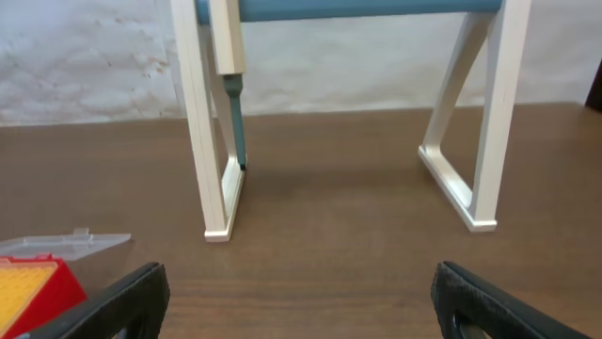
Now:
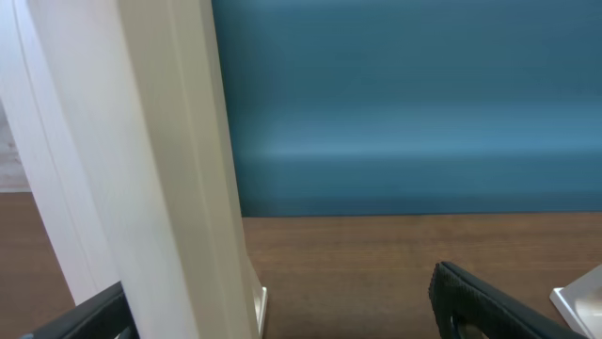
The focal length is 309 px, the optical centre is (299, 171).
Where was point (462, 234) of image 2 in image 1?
[380, 131]
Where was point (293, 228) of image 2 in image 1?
[267, 132]
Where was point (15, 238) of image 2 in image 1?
[64, 142]
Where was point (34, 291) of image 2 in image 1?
[88, 164]
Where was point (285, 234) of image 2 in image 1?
[262, 134]
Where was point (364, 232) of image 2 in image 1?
[316, 132]
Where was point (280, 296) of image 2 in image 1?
[258, 159]
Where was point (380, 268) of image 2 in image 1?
[324, 147]
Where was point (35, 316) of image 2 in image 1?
[94, 173]
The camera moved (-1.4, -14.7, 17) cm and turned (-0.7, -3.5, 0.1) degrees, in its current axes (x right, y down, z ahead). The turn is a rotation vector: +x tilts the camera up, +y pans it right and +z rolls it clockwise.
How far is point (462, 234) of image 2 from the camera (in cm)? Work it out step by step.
Match in image 1: (380, 131)
Lens distortion: small
Corrected for the turn = (380, 131) rotated by (0.7, 3.5, -0.1) degrees = (401, 126)
Disparity in y = 126 - 234 = -108 px
Pixels from centre = 126 - 171 = -45 px
Depth = (focal length · move down - pixels from centre · move ahead) / disparity = (309 · (-14.7) - (-45) · 17) / (-108) = (-4542.3 - (-765)) / (-108) = -3777.3 / (-108) = 35.0 cm
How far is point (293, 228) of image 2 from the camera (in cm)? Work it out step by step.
Match in image 1: (267, 132)
Lens distortion: small
Corrected for the turn = (267, 132) rotated by (0.7, 3.5, -0.1) degrees = (286, 128)
Disparity in y = 128 - 228 = -100 px
Pixels from centre = 128 - 171 = -43 px
Depth = (focal length · move down - pixels from centre · move ahead) / disparity = (309 · (-14.7) - (-43) · 17) / (-100) = (-4542.3 - (-731)) / (-100) = -3811.3 / (-100) = 38.1 cm
